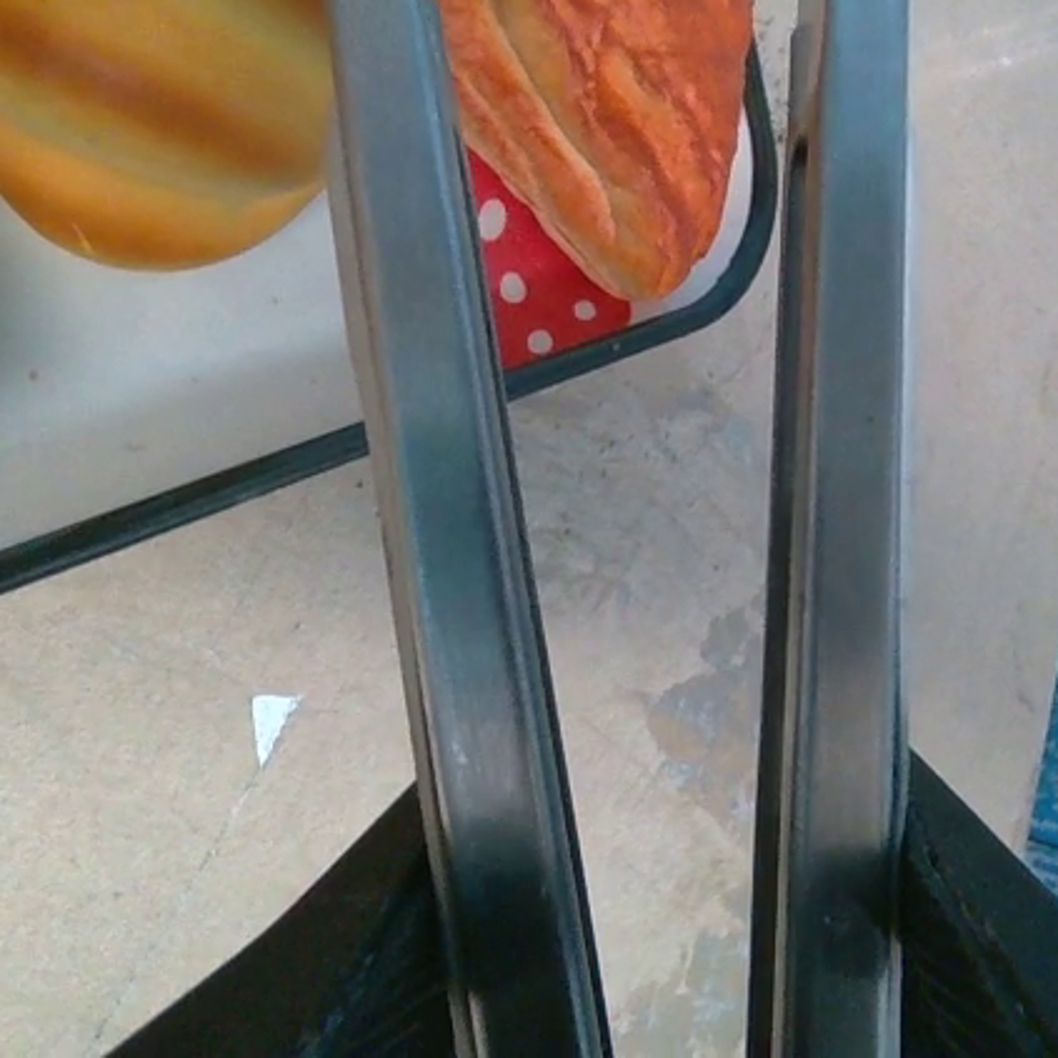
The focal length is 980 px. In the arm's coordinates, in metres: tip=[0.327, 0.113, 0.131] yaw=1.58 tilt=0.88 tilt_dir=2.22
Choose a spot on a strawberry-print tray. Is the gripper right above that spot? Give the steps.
Strawberry-print tray: at (78, 406)
Where the gripper would land: (220, 620)
Gap right in the image: about -0.026 m
Gap up in the image: about 0.040 m
Image right, in the arm's axes = (cos(yaw), sin(yaw)) = (cos(1.58), sin(1.58)) = (-0.009, 1.000)
Image up, in the arm's axes = (-sin(yaw), cos(yaw)) = (-1.000, -0.009)
Move = gap right * image right + gap up * image up = -0.026 * (-0.009, 1.000) + 0.040 * (-1.000, -0.009) = (-0.040, -0.026) m
Goal = tip + move = (0.327, 0.113) + (-0.040, -0.026) = (0.287, 0.087) m
Length of the move = sqrt((-0.040)^2 + (-0.026)^2) = 0.048 m
Lined up (within 0.02 m)? 0.048 >= 0.02, so no
